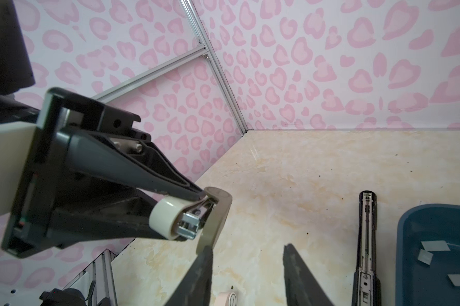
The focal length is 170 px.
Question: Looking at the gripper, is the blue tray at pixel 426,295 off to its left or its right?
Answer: Right.

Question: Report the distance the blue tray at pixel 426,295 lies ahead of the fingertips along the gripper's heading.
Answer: About 2.1 in.

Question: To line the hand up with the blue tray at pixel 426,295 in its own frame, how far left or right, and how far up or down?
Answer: Right: 8.9 in, then down: 6.1 in.

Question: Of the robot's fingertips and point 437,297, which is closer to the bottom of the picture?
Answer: Point 437,297.

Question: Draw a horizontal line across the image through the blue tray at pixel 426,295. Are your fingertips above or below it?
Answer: Above.

